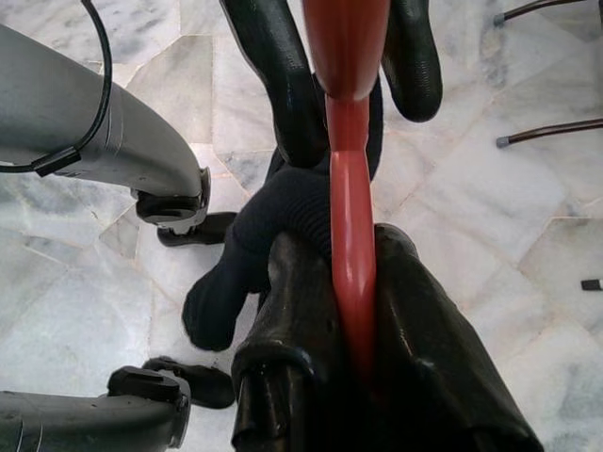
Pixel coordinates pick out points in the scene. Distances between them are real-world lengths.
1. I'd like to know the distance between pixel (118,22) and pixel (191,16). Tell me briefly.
My estimate is 197 mm.
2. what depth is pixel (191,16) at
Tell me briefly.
That's 1045 mm.
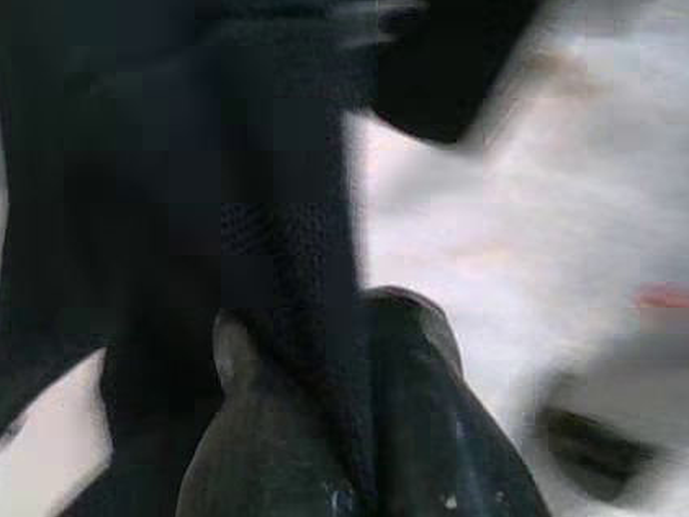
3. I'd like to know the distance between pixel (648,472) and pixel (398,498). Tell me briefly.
My estimate is 453 mm.
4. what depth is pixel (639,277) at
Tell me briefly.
That's 925 mm.
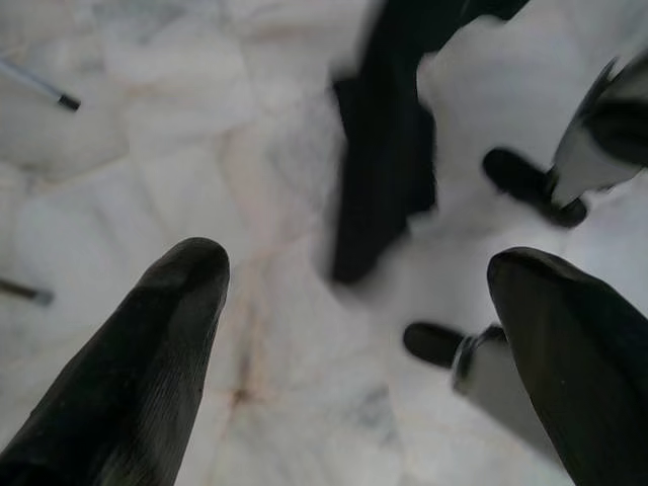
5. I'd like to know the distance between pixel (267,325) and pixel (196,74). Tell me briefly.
My estimate is 511 mm.
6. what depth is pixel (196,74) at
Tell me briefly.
That's 810 mm.
